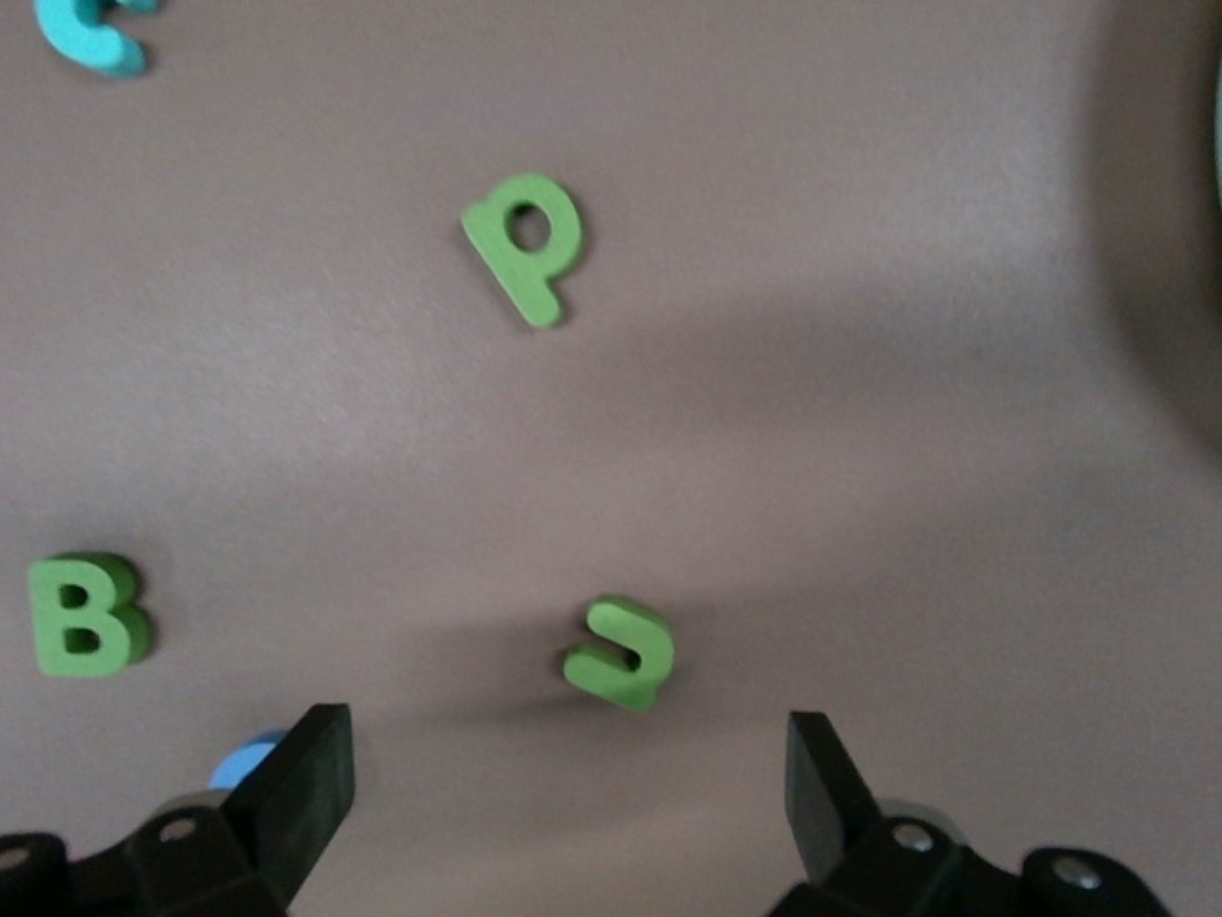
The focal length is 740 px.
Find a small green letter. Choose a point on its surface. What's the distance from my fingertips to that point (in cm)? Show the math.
Where the fingertips would meet: pixel (570, 746), depth ≈ 16.4 cm
Small green letter: pixel (524, 272), depth ≈ 17.2 cm
Ahead = object depth − fingertip depth = 17.2 − 16.4 = 0.8 cm
Right of the fingertips ≈ -1.1 cm
Down from the fingertips ≈ -10.7 cm
Distance = √(ahead² + right² + down²) = √(0.8² + (-1.1)² + (-10.7)²) = 10.8 cm
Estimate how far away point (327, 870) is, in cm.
20.2
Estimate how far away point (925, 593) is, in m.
0.19
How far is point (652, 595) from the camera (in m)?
0.19
